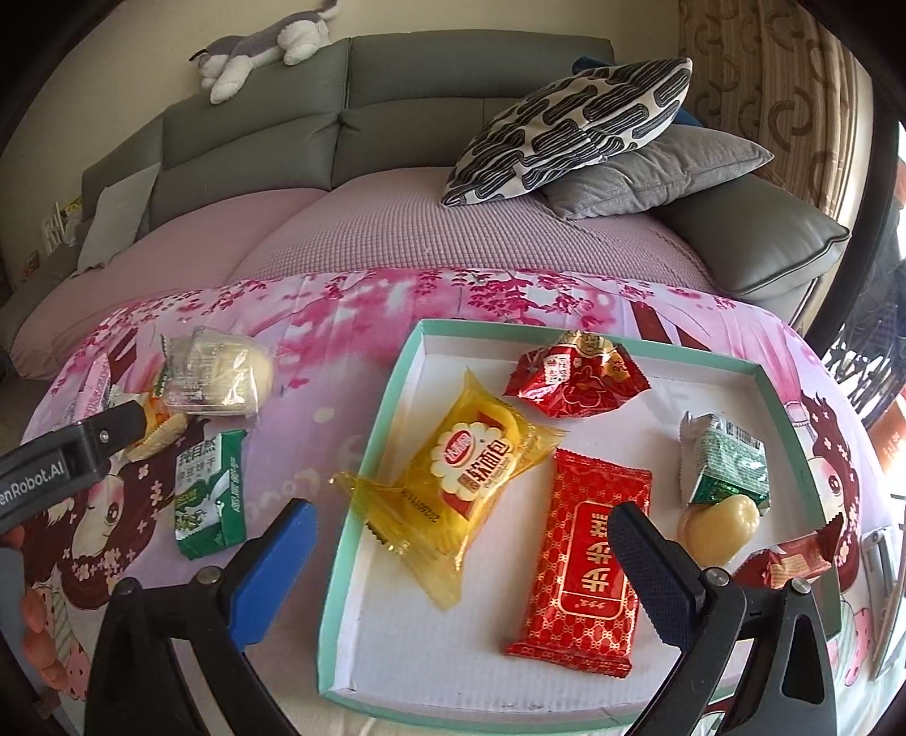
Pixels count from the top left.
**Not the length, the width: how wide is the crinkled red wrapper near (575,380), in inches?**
1.9 inches

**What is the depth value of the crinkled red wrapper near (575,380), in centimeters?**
19.8 centimeters

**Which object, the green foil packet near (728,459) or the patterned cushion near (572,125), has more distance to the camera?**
the patterned cushion

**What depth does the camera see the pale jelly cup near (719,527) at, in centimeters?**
13.4 centimeters

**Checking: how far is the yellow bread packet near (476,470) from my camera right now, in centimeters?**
14.4 centimeters

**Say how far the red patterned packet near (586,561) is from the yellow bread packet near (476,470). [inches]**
2.8 inches

